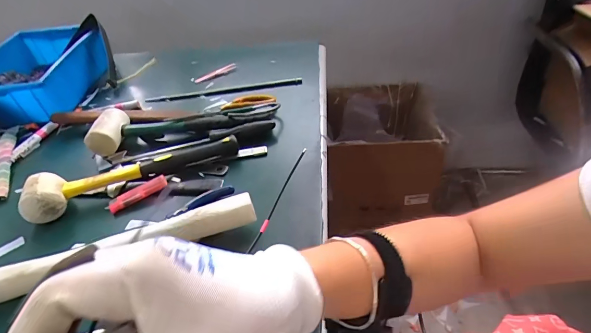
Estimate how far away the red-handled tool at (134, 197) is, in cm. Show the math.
Edges: (108, 209), (166, 179)
Real span parallel to the image plane ≈ 8.8 cm
Apparent span = √((166 − 108)² + (209 − 179)²) = 65 px
Focal length ≈ 350 px
Distance = focal length × real span ÷ apparent span = 350 × 8.8 ÷ 65 = 47.4 cm
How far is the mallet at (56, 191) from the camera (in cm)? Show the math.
Edges: (18, 208), (235, 136)
Real span parallel to the image plane ≈ 32.3 cm
Apparent span = √((235 − 18)² + (208 − 136)²) = 229 px
Distance = focal length × real span ÷ apparent span = 350 × 32.3 ÷ 229 = 49.4 cm
